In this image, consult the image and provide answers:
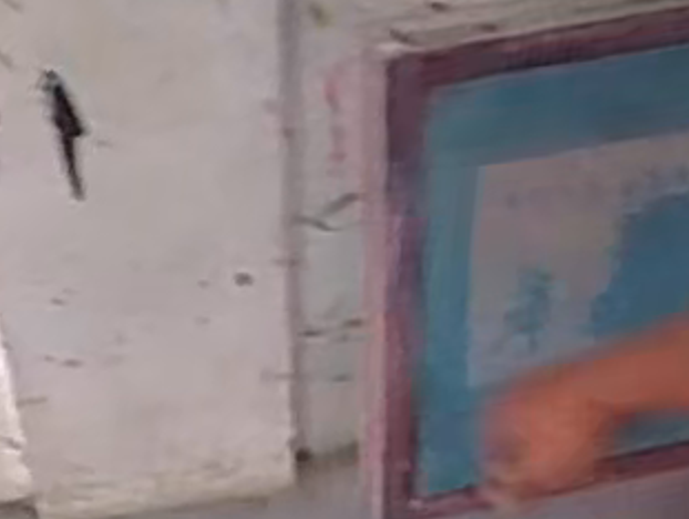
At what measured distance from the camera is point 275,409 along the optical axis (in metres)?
1.606

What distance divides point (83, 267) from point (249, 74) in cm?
25.9

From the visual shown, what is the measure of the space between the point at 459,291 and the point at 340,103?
9.70 inches

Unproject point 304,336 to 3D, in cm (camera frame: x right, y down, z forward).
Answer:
(-4.2, 8.0, 158.9)

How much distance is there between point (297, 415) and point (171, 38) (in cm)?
55.0

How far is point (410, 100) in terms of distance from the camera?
129.9cm

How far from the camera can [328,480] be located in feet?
5.609

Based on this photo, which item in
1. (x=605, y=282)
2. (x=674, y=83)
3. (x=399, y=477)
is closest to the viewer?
(x=674, y=83)

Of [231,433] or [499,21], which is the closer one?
[499,21]

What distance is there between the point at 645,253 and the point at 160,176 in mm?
474

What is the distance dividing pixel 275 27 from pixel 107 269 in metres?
0.305

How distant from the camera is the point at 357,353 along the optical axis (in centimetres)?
162.7

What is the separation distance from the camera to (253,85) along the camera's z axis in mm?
1282

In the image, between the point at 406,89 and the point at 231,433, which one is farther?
the point at 231,433

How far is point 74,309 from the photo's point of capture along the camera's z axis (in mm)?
1426

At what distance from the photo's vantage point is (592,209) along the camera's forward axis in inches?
55.36

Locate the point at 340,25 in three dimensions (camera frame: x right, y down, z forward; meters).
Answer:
(-0.004, -0.198, 1.265)

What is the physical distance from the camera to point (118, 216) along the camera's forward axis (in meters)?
1.354

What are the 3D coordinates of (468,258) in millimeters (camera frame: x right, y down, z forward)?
(117, -2, 1437)

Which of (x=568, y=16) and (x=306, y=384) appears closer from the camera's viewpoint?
(x=568, y=16)

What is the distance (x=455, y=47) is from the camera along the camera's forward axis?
4.181 ft

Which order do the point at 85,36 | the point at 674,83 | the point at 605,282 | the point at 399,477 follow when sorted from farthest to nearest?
the point at 399,477, the point at 605,282, the point at 674,83, the point at 85,36

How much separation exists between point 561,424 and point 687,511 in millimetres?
874
